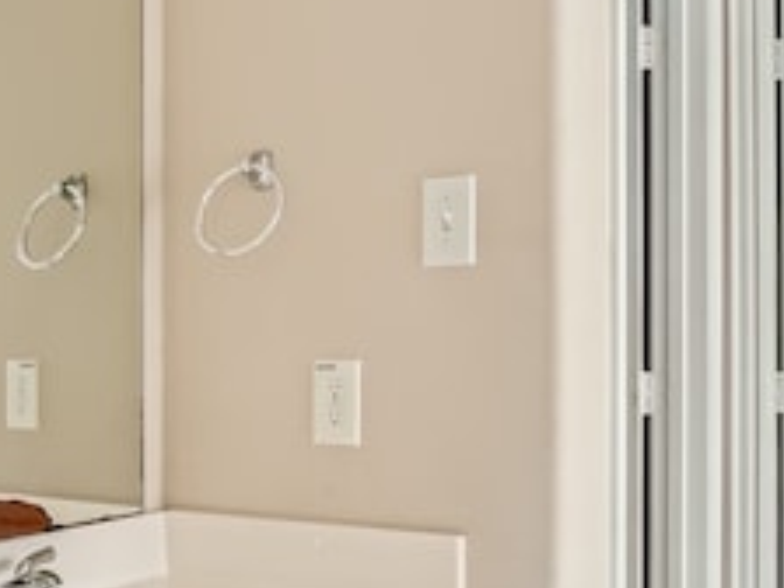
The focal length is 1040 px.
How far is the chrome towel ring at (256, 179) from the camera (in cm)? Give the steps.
Opposite edges: (248, 153), (248, 254)
True span ≈ 15.3 cm
Span in the image = 254 - 153 = 101 px
Depth = focal length * true span / span in the image = 1040 * 15.3 / 101 = 157.5 cm
